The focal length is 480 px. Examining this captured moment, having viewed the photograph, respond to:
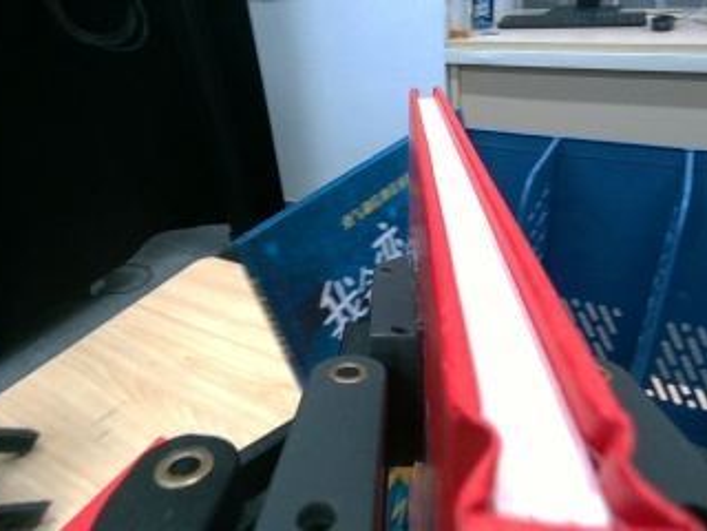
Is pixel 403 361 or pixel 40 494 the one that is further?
pixel 40 494

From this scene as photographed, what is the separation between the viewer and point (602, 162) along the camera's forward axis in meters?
0.316

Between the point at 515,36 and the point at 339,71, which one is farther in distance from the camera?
the point at 339,71

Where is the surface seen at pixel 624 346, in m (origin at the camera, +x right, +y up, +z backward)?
(0.225, -0.067, -0.379)

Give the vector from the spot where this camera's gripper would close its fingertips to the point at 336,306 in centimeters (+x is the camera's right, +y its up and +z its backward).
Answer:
(-2.8, -1.6, -15.4)

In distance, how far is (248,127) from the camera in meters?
1.629

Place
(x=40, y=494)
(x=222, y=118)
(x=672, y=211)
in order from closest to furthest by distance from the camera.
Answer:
(x=672, y=211), (x=40, y=494), (x=222, y=118)

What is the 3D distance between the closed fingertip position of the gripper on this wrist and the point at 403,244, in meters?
0.195

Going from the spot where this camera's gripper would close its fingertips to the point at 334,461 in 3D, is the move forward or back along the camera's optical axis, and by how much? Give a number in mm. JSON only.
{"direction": "back", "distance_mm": 53}

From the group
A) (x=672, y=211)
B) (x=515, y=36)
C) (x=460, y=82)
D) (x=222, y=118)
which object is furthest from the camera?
(x=222, y=118)

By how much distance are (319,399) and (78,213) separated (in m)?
1.786

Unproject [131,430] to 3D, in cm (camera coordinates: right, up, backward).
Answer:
(-22.9, -17.1, -51.8)

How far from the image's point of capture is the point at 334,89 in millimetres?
1686

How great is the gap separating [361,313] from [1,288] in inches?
62.49

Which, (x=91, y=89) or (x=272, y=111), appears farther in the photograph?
(x=272, y=111)

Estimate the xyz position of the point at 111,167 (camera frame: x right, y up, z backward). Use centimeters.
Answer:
(-79.1, 32.4, -165.3)

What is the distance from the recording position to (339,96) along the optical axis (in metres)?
1.695

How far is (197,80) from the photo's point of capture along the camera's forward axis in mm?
1538

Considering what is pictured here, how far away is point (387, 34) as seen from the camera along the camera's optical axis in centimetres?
146.9

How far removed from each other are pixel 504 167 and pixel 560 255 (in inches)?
3.32

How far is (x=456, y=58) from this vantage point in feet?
4.577

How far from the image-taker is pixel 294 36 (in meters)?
1.648

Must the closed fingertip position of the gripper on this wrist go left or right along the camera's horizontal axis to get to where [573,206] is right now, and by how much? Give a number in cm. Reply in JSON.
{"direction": "right", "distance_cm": 14.4}

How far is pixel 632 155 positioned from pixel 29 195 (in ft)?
5.326

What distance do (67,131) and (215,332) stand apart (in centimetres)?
119.7

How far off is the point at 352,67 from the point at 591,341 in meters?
1.420

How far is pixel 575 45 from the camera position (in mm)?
1227
